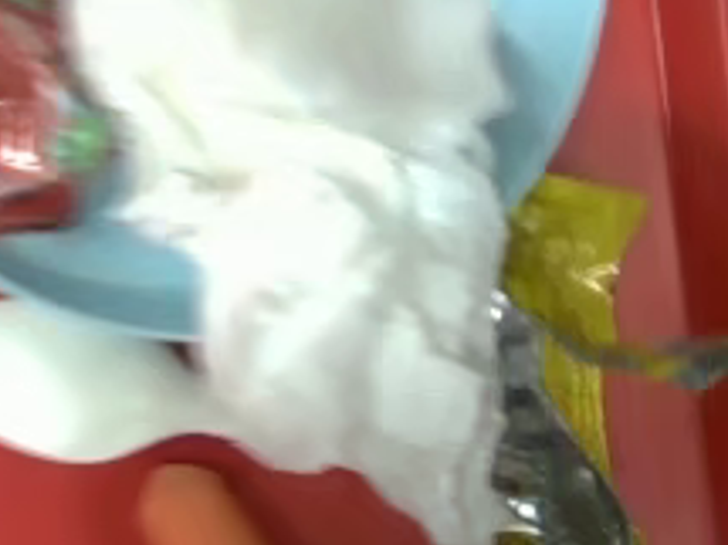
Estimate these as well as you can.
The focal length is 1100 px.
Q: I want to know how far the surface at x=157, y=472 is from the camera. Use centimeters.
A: About 23.7 centimeters
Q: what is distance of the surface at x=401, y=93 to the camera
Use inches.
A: About 7.6 inches
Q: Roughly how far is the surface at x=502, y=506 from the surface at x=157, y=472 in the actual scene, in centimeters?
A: About 7.4 centimeters
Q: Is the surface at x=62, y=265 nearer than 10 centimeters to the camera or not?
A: No
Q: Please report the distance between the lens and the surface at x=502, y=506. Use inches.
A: About 8.7 inches
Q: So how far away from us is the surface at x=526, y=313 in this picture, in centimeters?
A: About 25.1 centimeters
